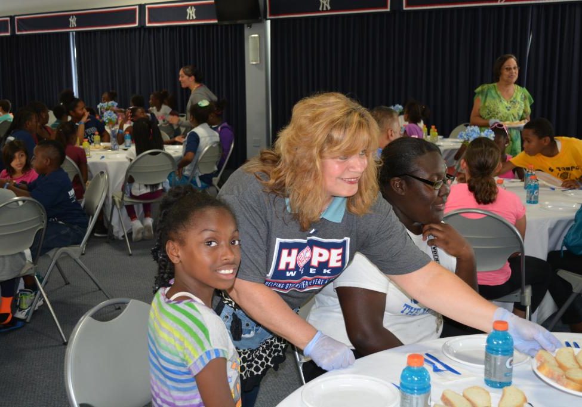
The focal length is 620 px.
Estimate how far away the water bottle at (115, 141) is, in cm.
656.2
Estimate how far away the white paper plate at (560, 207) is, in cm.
352.3
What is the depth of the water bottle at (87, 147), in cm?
624.6
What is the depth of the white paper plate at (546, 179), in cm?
423.0
